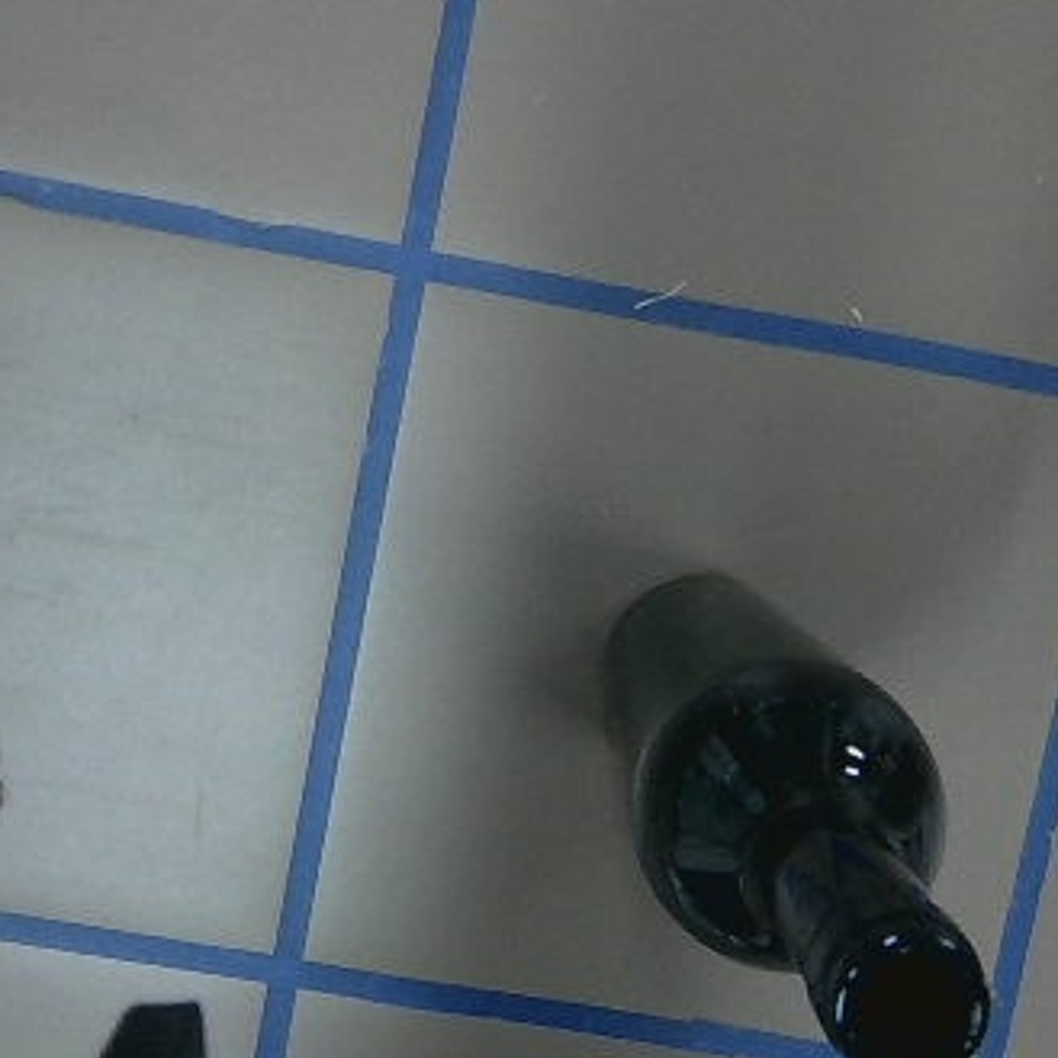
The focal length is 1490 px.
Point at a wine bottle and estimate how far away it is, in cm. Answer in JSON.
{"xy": [789, 783], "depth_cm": 31.9}
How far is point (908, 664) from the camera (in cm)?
49.4
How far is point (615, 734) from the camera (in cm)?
46.0
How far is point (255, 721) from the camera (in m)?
0.489
